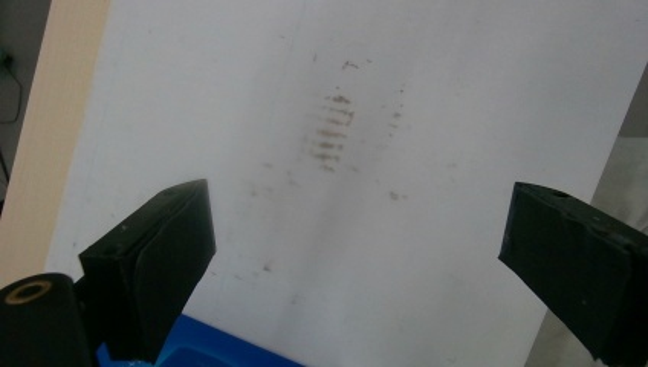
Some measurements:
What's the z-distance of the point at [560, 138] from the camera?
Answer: Seen from the camera, the point at [560, 138] lies at a depth of 0.289 meters.
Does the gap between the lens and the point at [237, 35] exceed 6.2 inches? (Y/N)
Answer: Y.
